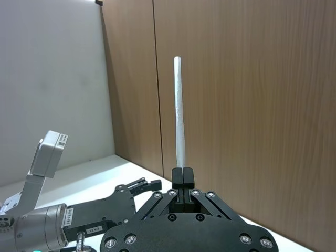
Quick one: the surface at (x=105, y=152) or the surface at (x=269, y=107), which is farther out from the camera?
The surface at (x=105, y=152).
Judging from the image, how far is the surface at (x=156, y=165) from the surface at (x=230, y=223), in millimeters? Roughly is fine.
679 mm.
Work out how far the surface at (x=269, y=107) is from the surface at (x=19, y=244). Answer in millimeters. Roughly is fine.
459 mm.
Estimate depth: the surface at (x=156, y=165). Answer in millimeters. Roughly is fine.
778 mm.
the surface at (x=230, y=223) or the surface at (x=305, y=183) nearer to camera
The surface at (x=230, y=223).
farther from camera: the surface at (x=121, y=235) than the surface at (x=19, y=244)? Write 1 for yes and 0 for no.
0
